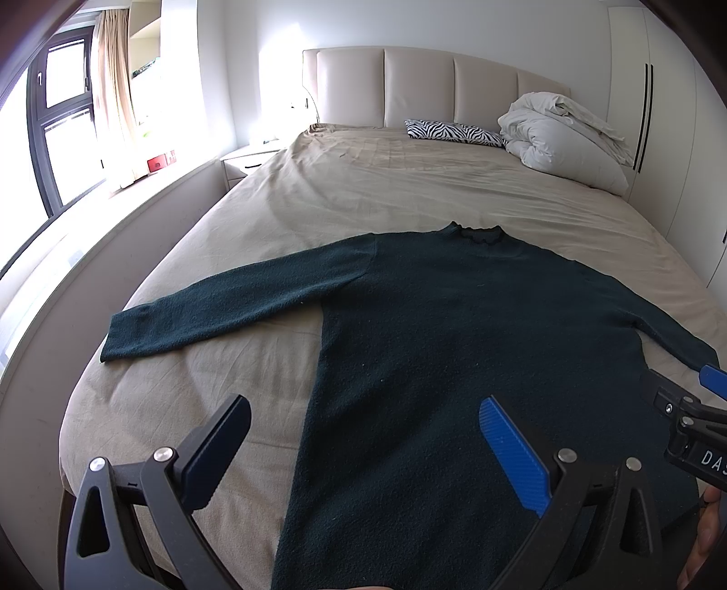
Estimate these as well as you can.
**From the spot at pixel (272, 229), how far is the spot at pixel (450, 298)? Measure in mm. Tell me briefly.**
distance from the spot at pixel (272, 229) to the spot at pixel (450, 298) is roughly 356 mm

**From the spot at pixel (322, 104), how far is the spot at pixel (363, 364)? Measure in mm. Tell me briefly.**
distance from the spot at pixel (322, 104) to the spot at pixel (363, 364) is roughly 1877 mm

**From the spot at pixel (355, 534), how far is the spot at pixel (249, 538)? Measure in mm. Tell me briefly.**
distance from the spot at pixel (355, 534) to the spot at pixel (249, 538) is roughly 86 mm

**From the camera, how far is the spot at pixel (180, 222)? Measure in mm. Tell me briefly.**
The estimated depth of the spot at pixel (180, 222) from the camera is 1279 mm.

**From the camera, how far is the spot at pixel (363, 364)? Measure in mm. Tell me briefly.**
In camera coordinates, the spot at pixel (363, 364) has a depth of 280 mm.

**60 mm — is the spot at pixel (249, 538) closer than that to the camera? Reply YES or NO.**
NO

